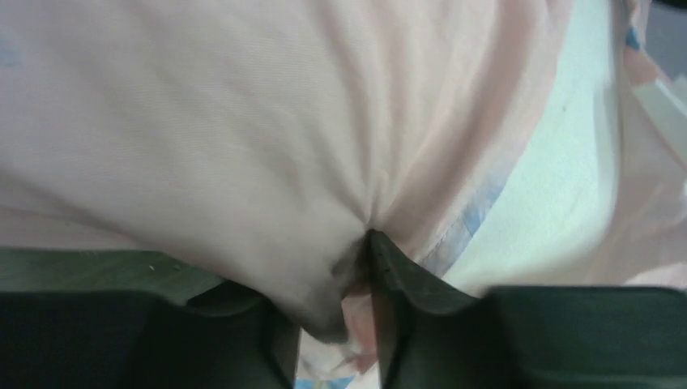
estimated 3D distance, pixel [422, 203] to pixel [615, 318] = 13.6 centimeters
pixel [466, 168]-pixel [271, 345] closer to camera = Pixel [271, 345]
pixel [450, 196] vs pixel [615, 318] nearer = Pixel [615, 318]
